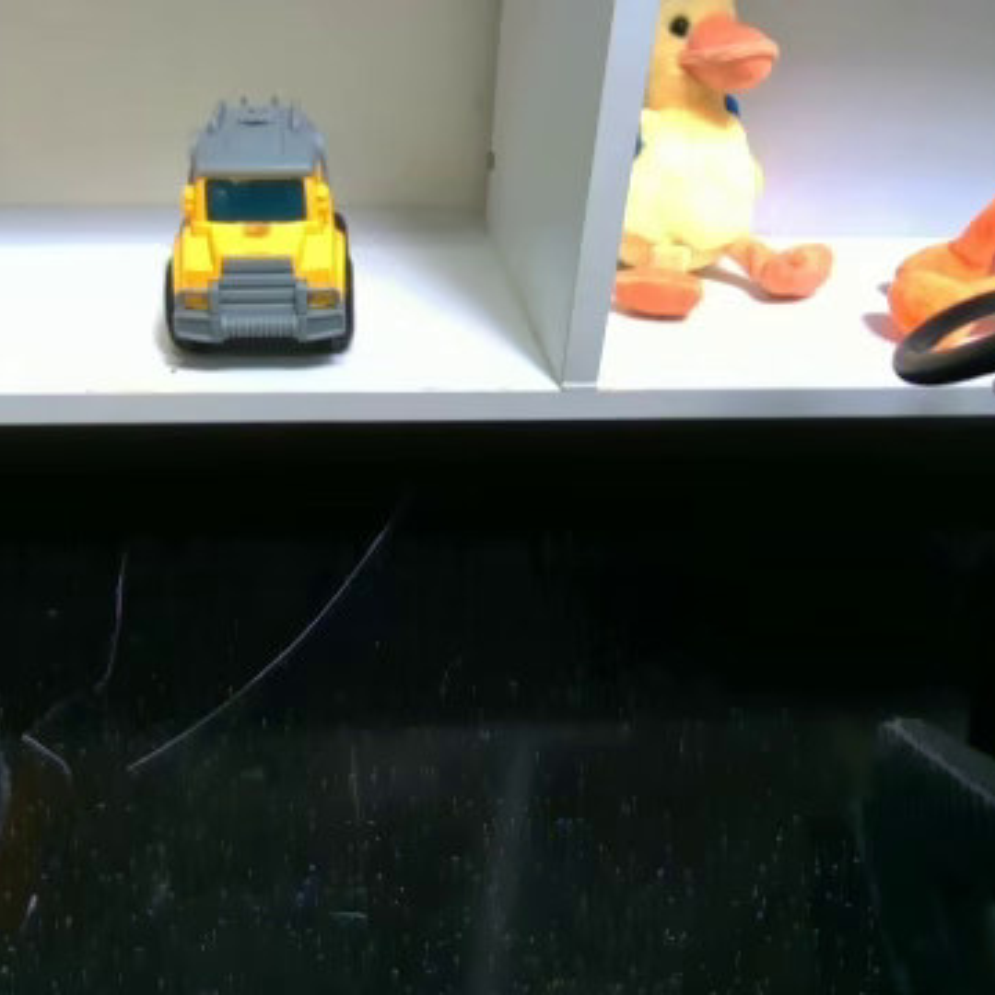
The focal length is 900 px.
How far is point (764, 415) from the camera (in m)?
0.301
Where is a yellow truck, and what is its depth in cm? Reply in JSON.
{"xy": [258, 294], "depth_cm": 28.2}
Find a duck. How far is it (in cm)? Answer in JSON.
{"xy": [700, 175], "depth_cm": 33.6}
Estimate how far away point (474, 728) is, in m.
0.300
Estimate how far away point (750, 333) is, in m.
0.330
